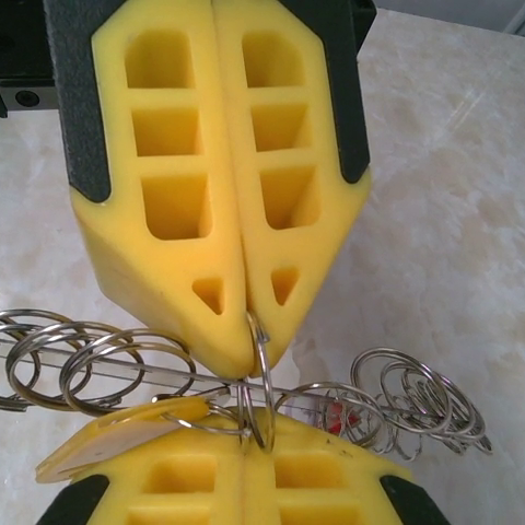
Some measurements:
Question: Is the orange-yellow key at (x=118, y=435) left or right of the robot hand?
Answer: Left.

